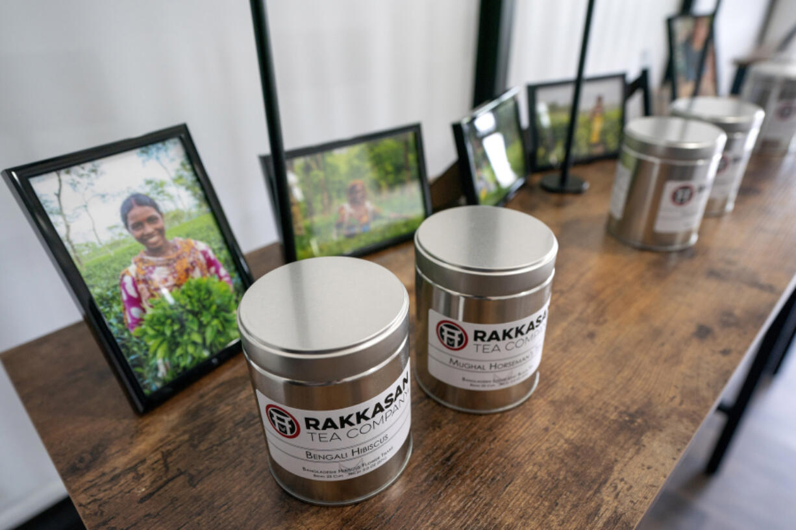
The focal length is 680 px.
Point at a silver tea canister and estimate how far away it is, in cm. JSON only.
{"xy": [331, 376], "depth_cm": 31.6}
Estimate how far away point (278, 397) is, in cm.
32.8
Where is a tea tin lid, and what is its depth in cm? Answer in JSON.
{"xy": [324, 318], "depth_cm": 32.8}
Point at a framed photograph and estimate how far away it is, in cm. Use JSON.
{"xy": [354, 192], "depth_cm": 55.2}
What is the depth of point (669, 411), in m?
0.430
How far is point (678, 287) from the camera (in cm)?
55.9
